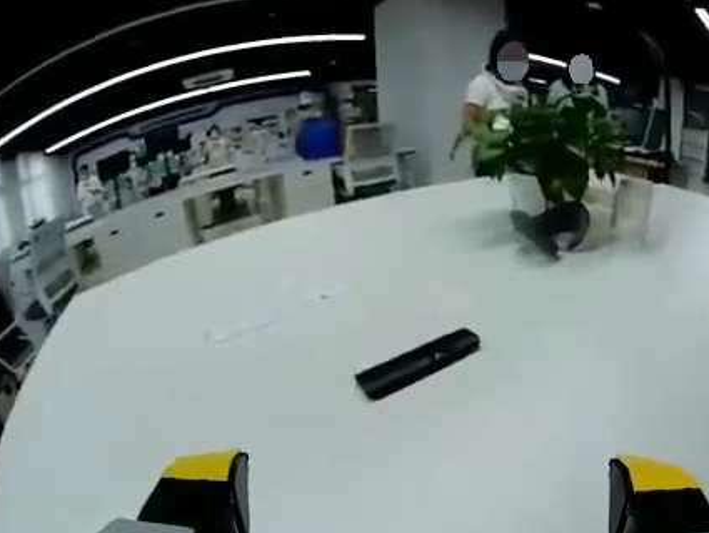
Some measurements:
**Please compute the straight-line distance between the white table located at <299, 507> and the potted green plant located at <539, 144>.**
My estimate is 69.1 cm.

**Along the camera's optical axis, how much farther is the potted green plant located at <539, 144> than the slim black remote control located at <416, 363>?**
21.7 cm farther.

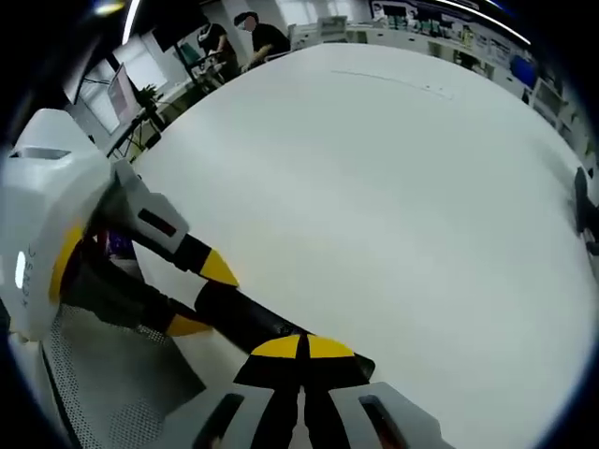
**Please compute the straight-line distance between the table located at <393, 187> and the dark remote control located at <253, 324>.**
My estimate is 17.4 cm.

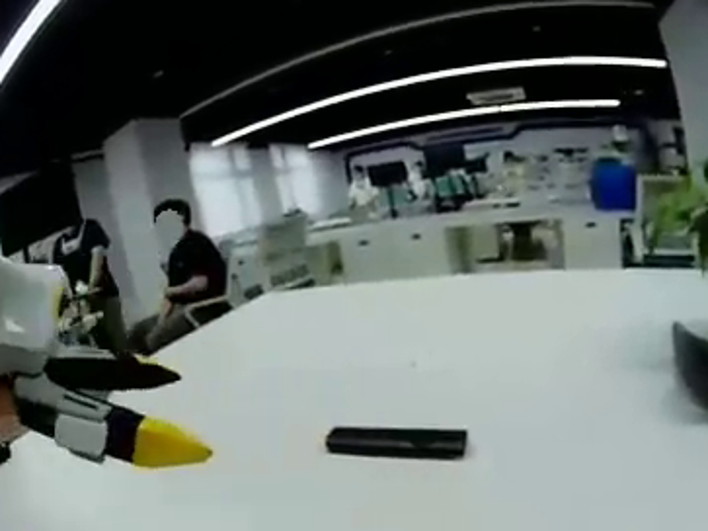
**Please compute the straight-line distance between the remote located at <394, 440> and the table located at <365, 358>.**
My estimate is 26.3 cm.

